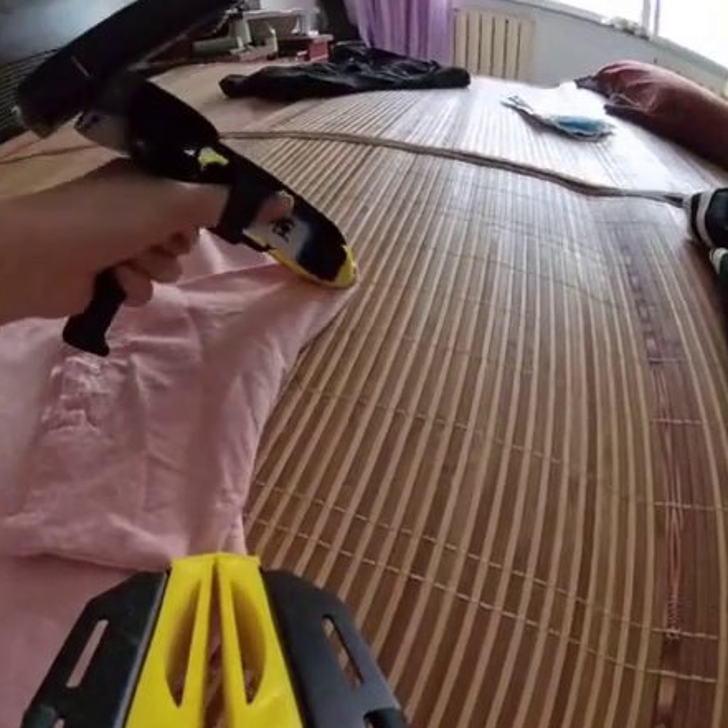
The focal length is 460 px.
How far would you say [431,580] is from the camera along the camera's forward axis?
0.34 meters

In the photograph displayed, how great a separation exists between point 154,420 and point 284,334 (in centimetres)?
17.2

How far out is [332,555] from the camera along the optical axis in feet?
1.13

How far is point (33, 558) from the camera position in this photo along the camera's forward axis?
30.3 cm

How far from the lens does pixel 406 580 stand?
1.103ft

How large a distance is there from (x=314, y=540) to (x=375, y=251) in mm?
443

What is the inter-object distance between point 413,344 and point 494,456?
0.16 meters

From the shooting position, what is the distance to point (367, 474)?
1.329ft

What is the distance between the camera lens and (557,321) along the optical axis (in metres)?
0.60

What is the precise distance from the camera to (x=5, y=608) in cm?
26.5

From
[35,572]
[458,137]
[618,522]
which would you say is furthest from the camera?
[458,137]

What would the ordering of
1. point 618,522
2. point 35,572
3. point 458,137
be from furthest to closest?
point 458,137 → point 618,522 → point 35,572

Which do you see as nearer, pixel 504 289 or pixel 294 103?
pixel 504 289

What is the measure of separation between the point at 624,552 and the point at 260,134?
1121 mm

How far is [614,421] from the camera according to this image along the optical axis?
1.593 ft

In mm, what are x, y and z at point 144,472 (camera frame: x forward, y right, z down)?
(370, -190, 90)

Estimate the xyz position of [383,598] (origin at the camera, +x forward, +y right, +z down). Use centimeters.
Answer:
(32.3, 2.2, 16.9)

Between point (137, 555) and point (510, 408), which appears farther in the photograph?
point (510, 408)

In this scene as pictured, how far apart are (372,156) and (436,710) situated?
969 mm

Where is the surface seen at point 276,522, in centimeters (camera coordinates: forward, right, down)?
(36.1, -6.8, 12.7)

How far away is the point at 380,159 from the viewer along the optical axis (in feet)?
3.18

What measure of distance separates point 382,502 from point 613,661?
23.2cm

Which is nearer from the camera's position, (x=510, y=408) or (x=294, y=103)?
(x=510, y=408)
